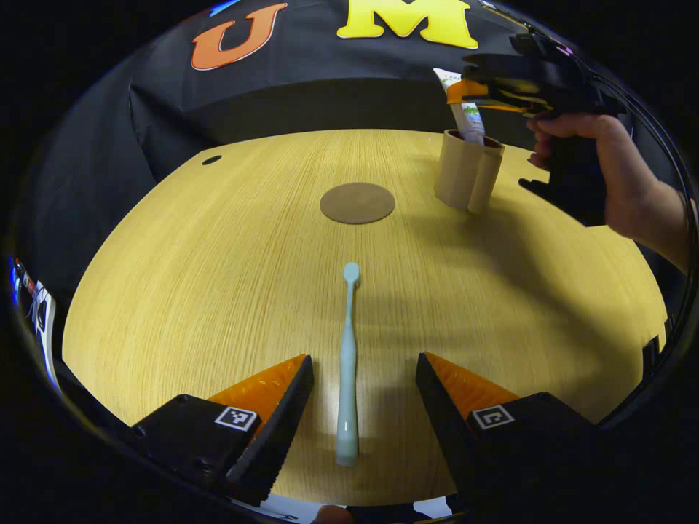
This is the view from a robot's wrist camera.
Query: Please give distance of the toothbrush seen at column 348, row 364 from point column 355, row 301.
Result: approx. 2.5 inches
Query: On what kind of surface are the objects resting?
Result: A light wooden table.
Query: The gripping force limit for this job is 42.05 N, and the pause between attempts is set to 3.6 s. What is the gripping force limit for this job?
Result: The gripping force limit for this job is 42.05 N.
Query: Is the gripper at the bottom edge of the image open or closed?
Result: It is open.
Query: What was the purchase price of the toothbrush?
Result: The photo cannot show this.
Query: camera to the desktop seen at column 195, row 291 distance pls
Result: approx. 8.5 inches
